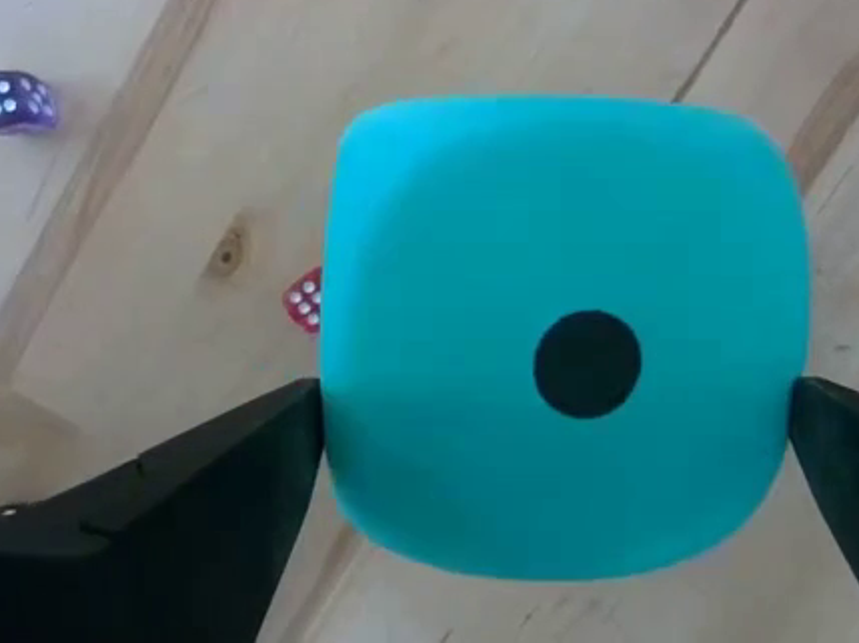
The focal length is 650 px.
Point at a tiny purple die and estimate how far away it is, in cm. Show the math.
Location: (9, 95)
Edge pixels: (11, 71), (11, 133)
Size in pixels = 133 − 71 = 62 px
True size ≈ 1.5 cm
Distance from the camera = focal length × true size ÷ size in pixels = 650 × 1.5 ÷ 62 = 15.7 cm
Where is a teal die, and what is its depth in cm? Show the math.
Location: (565, 335)
Edge pixels: (321, 338), (805, 338)
Size in pixels = 805 − 321 = 484 px
True size ≈ 7.8 cm
Distance from the camera = focal length × true size ÷ size in pixels = 650 × 7.8 ÷ 484 = 10.5 cm
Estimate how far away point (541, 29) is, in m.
0.174
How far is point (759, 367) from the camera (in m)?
0.104
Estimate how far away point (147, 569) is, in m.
0.062
